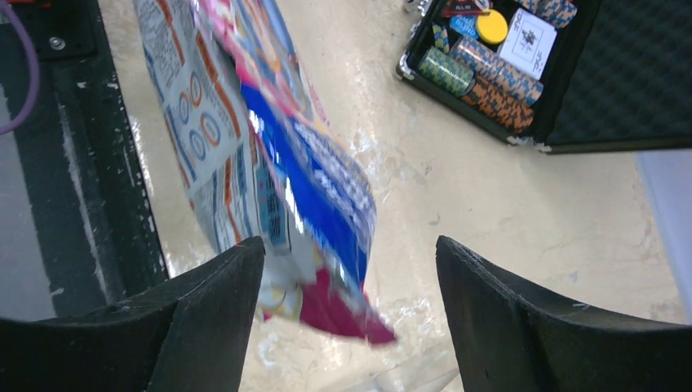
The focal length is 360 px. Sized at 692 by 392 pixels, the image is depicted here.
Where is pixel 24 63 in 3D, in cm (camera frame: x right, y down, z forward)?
(-36.4, -15.2, 38.8)

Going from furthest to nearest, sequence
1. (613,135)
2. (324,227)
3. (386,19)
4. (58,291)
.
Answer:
(386,19), (613,135), (58,291), (324,227)

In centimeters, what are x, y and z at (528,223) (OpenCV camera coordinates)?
(25.4, 3.2, 51.0)

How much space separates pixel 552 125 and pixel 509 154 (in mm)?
67

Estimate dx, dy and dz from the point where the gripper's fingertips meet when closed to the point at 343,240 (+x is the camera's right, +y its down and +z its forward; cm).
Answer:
(-0.2, -0.9, 0.8)

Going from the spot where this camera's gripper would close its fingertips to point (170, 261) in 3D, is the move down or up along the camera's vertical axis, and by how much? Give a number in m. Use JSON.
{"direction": "down", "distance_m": 0.044}

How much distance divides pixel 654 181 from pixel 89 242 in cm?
80.3

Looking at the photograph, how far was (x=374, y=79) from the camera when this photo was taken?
48.3cm

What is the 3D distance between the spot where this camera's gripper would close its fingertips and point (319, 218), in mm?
22

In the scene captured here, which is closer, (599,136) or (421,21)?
(599,136)

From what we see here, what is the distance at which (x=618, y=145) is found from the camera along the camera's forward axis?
1.304 feet

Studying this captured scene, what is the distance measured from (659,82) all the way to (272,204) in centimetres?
46.9

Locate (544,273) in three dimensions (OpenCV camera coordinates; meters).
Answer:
(0.277, 0.105, 0.507)

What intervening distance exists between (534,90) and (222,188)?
0.440m

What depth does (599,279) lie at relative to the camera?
52.7cm

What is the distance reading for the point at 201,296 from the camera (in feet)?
0.289

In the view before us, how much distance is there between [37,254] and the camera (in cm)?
37.0

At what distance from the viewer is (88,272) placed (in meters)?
0.379

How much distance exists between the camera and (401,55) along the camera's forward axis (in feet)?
1.627

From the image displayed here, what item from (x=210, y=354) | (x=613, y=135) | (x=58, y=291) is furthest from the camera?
(x=613, y=135)

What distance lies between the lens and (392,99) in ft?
1.592

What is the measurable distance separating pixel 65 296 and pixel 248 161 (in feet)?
1.066

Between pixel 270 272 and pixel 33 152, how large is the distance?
0.366m

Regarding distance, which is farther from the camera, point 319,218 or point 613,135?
point 613,135

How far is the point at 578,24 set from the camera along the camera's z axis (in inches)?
20.46

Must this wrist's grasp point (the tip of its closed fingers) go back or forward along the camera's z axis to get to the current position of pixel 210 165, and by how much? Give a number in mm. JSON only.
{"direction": "forward", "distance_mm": 104}

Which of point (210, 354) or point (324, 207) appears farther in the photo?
point (324, 207)
